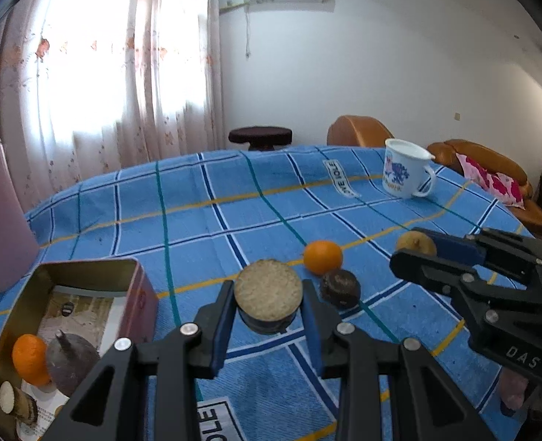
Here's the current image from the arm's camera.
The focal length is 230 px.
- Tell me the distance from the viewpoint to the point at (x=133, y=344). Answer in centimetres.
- 6.1cm
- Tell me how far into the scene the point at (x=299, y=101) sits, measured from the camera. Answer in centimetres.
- 219.9cm
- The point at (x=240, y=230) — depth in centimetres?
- 28.1cm
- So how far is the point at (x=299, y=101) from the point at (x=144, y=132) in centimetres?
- 168.5cm
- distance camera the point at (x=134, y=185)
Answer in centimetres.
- 31.6cm
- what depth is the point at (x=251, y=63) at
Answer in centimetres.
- 203.5cm
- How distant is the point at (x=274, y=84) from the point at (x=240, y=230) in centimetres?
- 238.4cm
